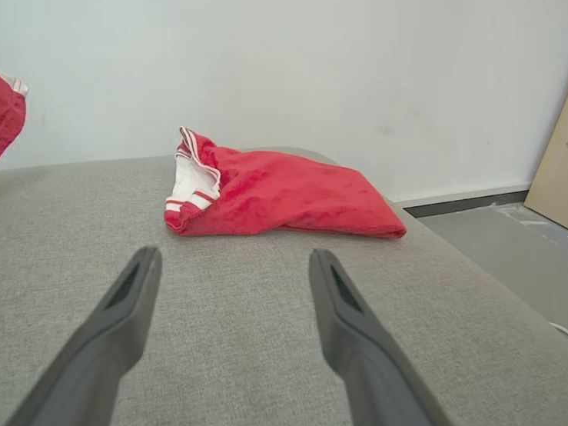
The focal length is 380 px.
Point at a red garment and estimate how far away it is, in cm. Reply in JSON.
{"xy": [246, 193], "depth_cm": 33.9}
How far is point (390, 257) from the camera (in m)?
0.32
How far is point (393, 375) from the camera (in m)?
0.07
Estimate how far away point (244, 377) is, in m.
0.22
